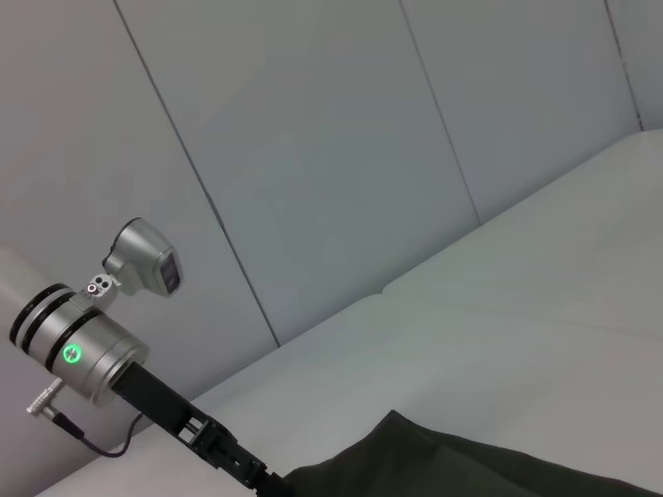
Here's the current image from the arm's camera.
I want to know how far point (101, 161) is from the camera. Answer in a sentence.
Point (101, 161) lies at roughly 770 mm from the camera.

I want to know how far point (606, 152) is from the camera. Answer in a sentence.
Point (606, 152) lies at roughly 1096 mm from the camera.

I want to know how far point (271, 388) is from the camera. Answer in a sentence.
Point (271, 388) lies at roughly 735 mm from the camera.

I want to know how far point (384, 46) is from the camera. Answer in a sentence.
Point (384, 46) lies at roughly 926 mm from the camera.

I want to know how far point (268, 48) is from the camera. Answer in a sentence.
Point (268, 48) lies at roughly 851 mm from the camera.

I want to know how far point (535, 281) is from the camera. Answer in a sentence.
Point (535, 281) lies at roughly 706 mm from the camera.

